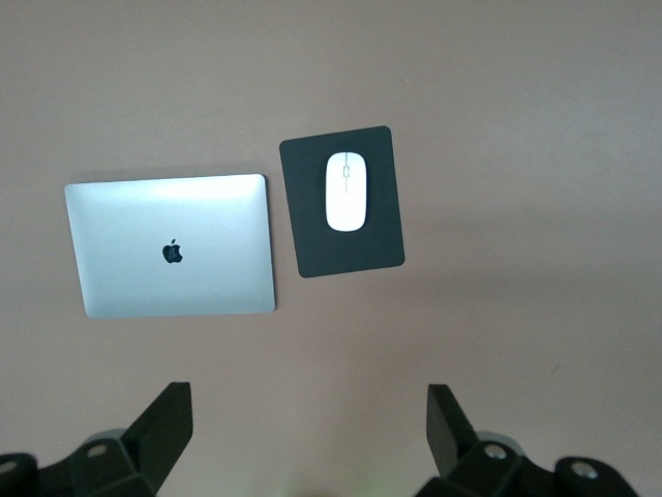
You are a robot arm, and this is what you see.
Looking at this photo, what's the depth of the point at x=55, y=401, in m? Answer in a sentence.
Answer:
Seen from the camera, the point at x=55, y=401 lies at a depth of 0.67 m.
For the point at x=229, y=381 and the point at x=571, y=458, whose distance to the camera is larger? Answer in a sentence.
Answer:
Between the point at x=229, y=381 and the point at x=571, y=458, the greater distance from the camera belongs to the point at x=229, y=381.
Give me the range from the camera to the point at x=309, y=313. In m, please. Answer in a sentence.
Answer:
Measured from the camera, the point at x=309, y=313 is 0.63 m away.
